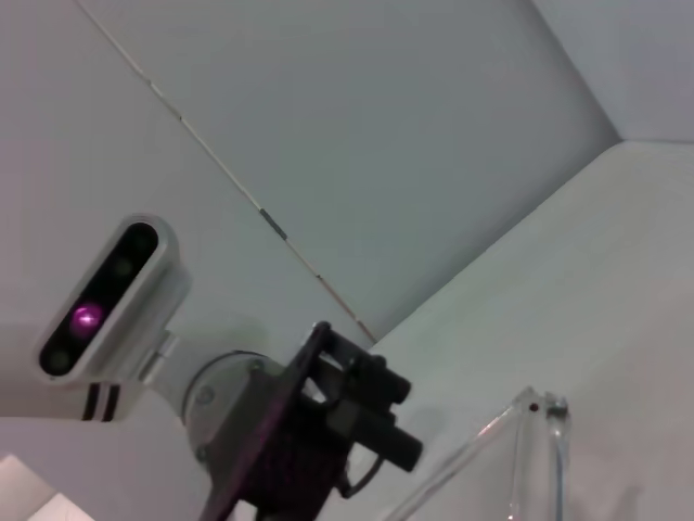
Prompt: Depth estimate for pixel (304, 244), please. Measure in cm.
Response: 72.3

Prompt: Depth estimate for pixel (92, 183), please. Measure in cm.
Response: 65.8

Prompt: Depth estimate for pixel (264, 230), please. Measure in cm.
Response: 70.9

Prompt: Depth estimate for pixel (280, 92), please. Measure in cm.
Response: 67.2

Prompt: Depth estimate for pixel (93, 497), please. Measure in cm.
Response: 75.3

